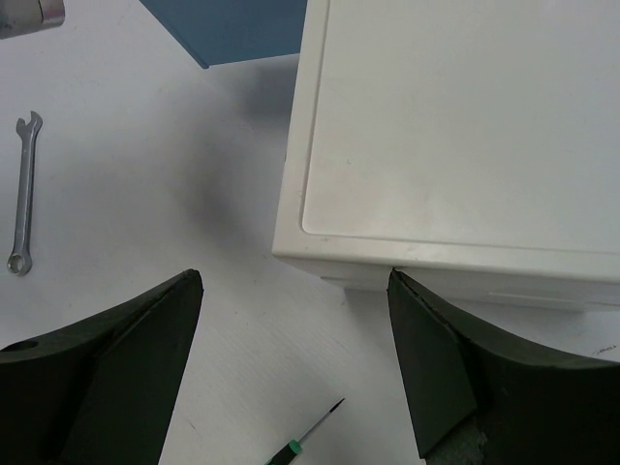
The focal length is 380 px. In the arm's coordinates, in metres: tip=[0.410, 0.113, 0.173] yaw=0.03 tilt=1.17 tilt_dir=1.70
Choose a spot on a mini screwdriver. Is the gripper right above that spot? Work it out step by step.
Mini screwdriver: at (294, 448)
Where the gripper would land: (349, 311)
Offset right in the picture: about -0.043 m
Offset up in the picture: about -0.099 m
Picture right, in the arm's axes = (cos(yaw), sin(yaw)) = (cos(0.03), sin(0.03)) = (1.000, 0.030)
Picture up, in the arm's axes = (-sin(yaw), cos(yaw)) = (-0.030, 1.000)
Move = offset right * picture right + offset up * picture up = -0.043 * (1.000, 0.030) + (-0.099) * (-0.030, 1.000) = (-0.040, -0.100) m
Target = tip + move = (0.410, 0.113) + (-0.040, -0.100) = (0.370, 0.013) m
Distance to move = sqrt((-0.040)^2 + (-0.100)^2) = 0.108 m
Lined up (within 0.02 m)? 0.108 >= 0.02, so no
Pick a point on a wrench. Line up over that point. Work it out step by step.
Wrench: at (20, 262)
Where the gripper would land: (349, 311)
Offset right in the picture: about -0.339 m
Offset up in the picture: about 0.054 m
Picture right, in the arm's axes = (cos(yaw), sin(yaw)) = (cos(0.03), sin(0.03)) = (1.000, 0.030)
Picture up, in the arm's axes = (-sin(yaw), cos(yaw)) = (-0.030, 1.000)
Move = offset right * picture right + offset up * picture up = -0.339 * (1.000, 0.030) + 0.054 * (-0.030, 1.000) = (-0.341, 0.044) m
Target = tip + move = (0.410, 0.113) + (-0.341, 0.044) = (0.069, 0.157) m
Distance to move = sqrt((-0.341)^2 + 0.044^2) = 0.344 m
Lined up to begin with (within 0.02 m)? 0.344 >= 0.02, so no
